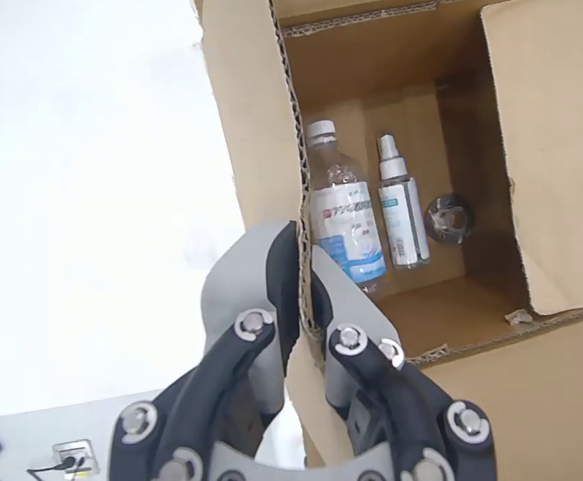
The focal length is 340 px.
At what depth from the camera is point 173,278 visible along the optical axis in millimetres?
357

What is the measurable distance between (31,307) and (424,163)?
1.489ft

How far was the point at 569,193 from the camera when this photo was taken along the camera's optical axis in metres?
0.228

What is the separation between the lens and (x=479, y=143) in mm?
334

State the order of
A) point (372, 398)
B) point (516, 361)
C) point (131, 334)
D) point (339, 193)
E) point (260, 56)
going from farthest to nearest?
point (131, 334) → point (339, 193) → point (516, 361) → point (260, 56) → point (372, 398)

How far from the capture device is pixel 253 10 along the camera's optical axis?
129 millimetres

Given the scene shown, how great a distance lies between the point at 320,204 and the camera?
11.69 inches

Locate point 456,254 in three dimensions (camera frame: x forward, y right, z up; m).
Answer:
(0.371, 0.188, -0.016)

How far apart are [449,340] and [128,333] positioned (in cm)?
31.4

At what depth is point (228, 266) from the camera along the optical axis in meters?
0.107

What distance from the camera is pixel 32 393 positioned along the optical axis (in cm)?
35.8

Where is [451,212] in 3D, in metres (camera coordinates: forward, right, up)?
(0.353, 0.173, 0.031)

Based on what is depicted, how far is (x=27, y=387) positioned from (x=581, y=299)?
536mm

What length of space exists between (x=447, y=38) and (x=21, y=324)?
1.607ft

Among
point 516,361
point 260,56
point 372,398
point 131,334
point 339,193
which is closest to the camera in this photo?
point 372,398

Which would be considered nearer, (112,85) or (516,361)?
(516,361)

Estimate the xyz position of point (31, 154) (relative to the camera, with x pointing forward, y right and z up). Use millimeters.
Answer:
(347, -269, 89)

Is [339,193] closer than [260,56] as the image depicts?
No

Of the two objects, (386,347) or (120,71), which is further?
(120,71)

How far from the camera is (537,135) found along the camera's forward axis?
0.743 feet

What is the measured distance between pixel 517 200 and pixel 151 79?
0.355m

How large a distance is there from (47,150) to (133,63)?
0.126 meters

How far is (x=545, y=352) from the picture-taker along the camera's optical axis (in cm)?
21.2
